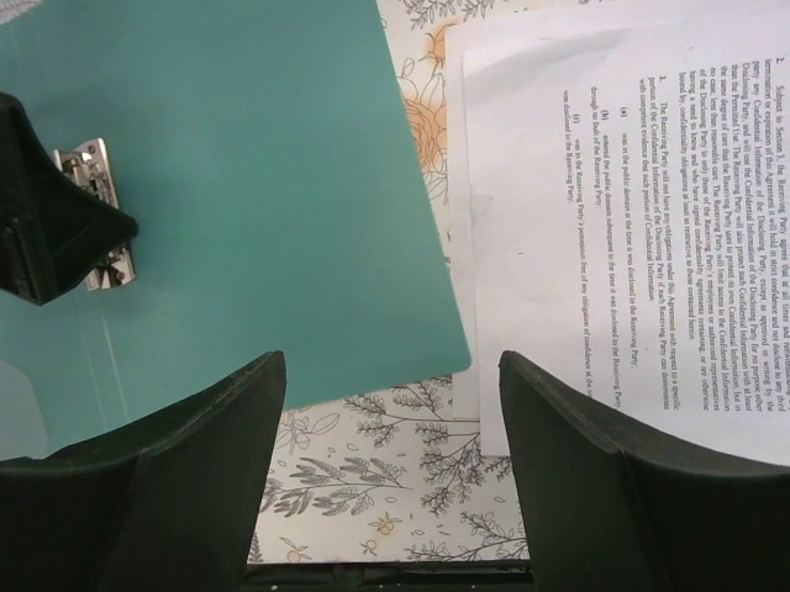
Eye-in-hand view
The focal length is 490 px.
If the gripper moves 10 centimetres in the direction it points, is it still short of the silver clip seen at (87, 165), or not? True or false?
true

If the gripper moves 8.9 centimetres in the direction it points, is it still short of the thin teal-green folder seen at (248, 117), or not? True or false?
true

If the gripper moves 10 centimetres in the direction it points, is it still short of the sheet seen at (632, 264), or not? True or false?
false

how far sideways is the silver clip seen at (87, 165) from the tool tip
20.4 centimetres left, roughly.

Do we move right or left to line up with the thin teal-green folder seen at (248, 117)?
I'm going with left.

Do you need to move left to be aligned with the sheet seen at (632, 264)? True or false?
false

